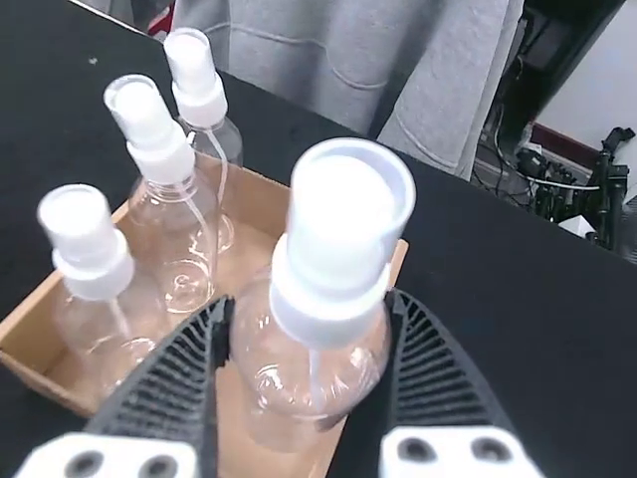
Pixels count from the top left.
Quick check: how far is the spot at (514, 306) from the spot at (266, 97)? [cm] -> 25.5 centimetres.
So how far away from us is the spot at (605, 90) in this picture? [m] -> 1.237 metres.
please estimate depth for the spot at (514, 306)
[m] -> 0.307 metres.
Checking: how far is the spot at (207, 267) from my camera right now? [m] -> 0.245 metres.
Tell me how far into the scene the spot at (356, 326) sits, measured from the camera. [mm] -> 105 millimetres.
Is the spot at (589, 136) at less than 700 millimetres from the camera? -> No.
